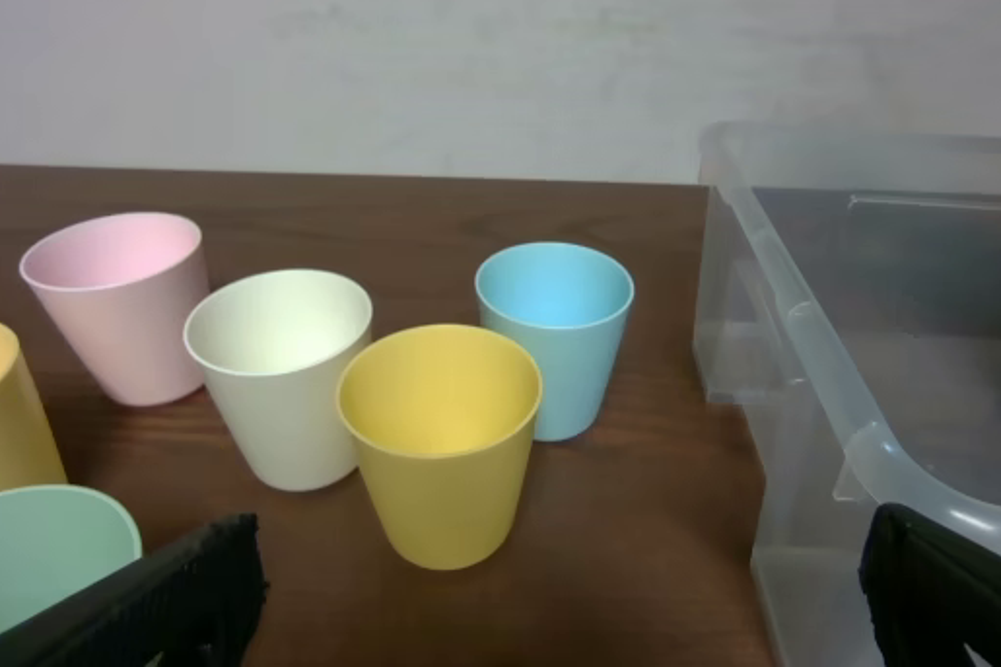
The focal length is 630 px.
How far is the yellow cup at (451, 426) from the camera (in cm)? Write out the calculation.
True span ≈ 9.9 cm
Endpoints: (417, 330), (495, 549)
Span in pixels = √((495 - 417)² + (549 - 330)²) = 232 px
Distance = focal length × true span / span in pixels = 630 × 9.9 / 232 = 26.9 cm
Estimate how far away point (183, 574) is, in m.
0.08
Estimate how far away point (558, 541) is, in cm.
28.4
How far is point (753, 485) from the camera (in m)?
0.32
